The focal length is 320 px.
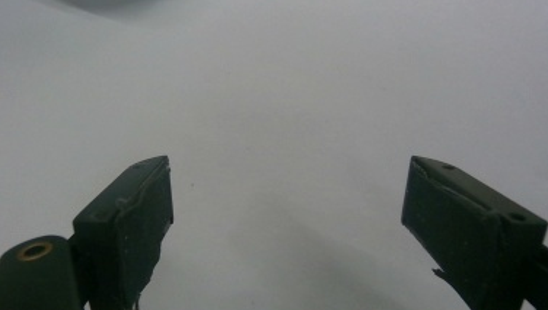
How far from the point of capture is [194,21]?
0.738 ft

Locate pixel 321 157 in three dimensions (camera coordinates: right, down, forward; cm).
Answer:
(2.4, 0.1, 16.3)

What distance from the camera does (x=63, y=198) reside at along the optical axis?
141 mm

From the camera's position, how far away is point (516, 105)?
0.635 feet

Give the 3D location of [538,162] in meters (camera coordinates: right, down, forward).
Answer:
(0.138, 0.004, 0.170)

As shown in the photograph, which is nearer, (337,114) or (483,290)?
(483,290)

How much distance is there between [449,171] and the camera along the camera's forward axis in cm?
8.5

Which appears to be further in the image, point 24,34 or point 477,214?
point 24,34

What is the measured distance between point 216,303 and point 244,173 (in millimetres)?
59

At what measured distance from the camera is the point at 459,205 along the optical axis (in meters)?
0.073

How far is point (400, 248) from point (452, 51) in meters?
0.154

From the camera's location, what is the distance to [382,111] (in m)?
0.184

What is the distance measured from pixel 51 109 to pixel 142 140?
0.059 meters

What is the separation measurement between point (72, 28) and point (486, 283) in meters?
0.262

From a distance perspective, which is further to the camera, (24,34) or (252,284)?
(24,34)

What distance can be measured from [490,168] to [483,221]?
120 millimetres

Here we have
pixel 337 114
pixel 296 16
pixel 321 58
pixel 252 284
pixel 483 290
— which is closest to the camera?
pixel 483 290

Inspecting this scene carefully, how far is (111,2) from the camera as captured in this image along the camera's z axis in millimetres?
234

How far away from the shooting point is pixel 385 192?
0.153m

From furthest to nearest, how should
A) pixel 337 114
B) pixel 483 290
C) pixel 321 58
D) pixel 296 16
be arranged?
pixel 296 16 → pixel 321 58 → pixel 337 114 → pixel 483 290

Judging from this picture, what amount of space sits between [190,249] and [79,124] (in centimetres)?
9.6

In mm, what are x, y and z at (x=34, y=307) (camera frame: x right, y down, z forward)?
(-38, 24, 48)

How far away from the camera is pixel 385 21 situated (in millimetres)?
238
